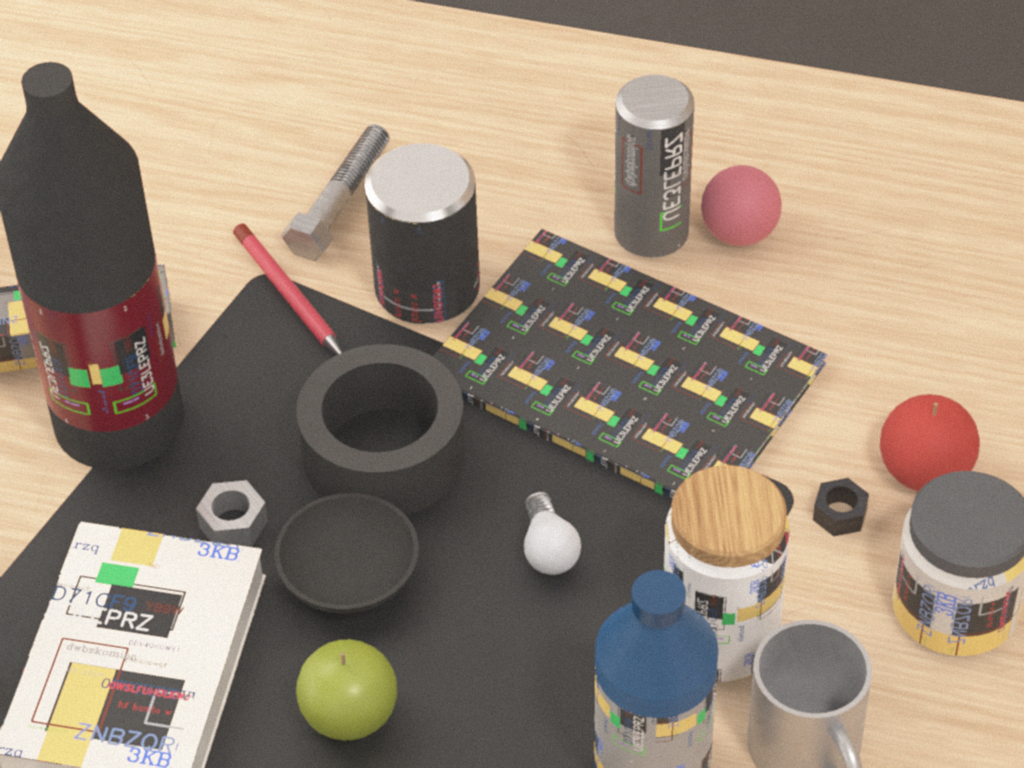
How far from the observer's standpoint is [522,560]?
1.687 metres

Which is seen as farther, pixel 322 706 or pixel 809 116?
pixel 809 116

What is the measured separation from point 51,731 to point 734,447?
0.480 meters

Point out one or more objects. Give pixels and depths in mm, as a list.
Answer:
- bottle [89,278]: 1602 mm
- bowl [346,552]: 1689 mm

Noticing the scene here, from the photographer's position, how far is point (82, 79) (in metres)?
1.988

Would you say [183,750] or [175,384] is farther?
[175,384]

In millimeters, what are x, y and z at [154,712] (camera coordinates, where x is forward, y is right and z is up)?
(1584, -215, -198)

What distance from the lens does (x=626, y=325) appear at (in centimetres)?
180.3

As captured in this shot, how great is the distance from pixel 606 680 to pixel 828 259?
482 mm

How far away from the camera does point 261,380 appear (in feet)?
5.873

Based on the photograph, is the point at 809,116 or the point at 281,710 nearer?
the point at 281,710

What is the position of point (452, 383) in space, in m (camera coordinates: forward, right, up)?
(1.722, -0.039, 0.000)

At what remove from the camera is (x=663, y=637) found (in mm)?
1455

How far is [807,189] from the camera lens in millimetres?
1897

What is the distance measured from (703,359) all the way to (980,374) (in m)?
0.188

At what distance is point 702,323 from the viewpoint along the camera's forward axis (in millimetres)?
1802

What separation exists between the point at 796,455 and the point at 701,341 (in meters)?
0.110

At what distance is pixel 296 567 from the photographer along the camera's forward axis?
5.500ft
